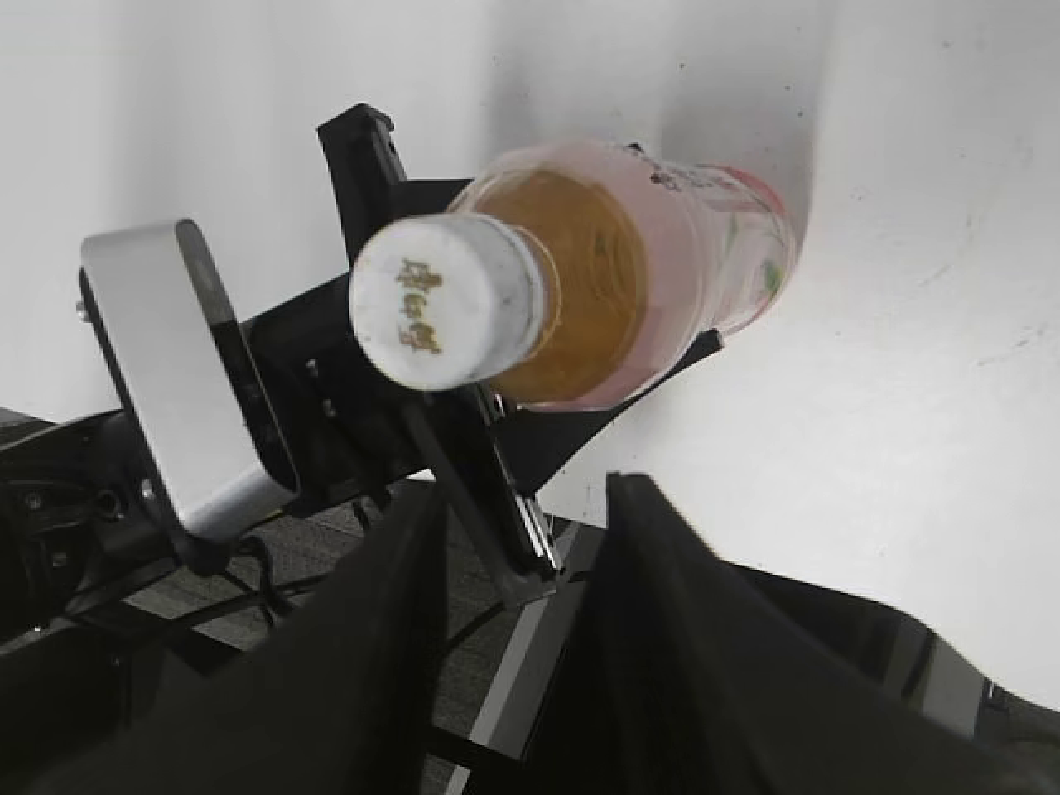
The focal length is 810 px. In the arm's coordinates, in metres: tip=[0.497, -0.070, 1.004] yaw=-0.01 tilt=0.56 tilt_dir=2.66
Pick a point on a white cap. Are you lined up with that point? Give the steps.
White cap: at (448, 289)
Where the gripper would land: (796, 338)
Offset right in the image ≈ -0.014 m
Offset up in the image ≈ 0.036 m
Image right, in the arm's axes = (cos(yaw), sin(yaw)) = (cos(-0.01), sin(-0.01)) = (1.000, -0.010)
Image up, in the arm's axes = (-sin(yaw), cos(yaw)) = (0.010, 1.000)
Move = offset right × image right + offset up × image up = -0.014 × (1.000, -0.010) + 0.036 × (0.010, 1.000) = (-0.014, 0.036) m
Target = tip + move = (0.497, -0.070) + (-0.014, 0.036) = (0.483, -0.034) m
Length of the move = √((-0.014)² + 0.036²) = 0.039 m
Lined up (within 0.02 m)? 0.039 ≥ 0.02, so no
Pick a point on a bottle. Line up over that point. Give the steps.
Bottle: at (572, 274)
Where the gripper would land: (796, 338)
Offset right in the image ≈ -0.006 m
Offset up in the image ≈ 0.037 m
Image right, in the arm's axes = (cos(yaw), sin(yaw)) = (cos(-0.01), sin(-0.01)) = (1.000, -0.010)
Image up, in the arm's axes = (-sin(yaw), cos(yaw)) = (0.010, 1.000)
Move = offset right × image right + offset up × image up = -0.006 × (1.000, -0.010) + 0.037 × (0.010, 1.000) = (-0.006, 0.037) m
Target = tip + move = (0.497, -0.070) + (-0.006, 0.037) = (0.491, -0.033) m
Length of the move = √((-0.006)² + 0.037²) = 0.037 m
Lined up to begin with (within 0.02 m)? 0.037 ≥ 0.02, so no
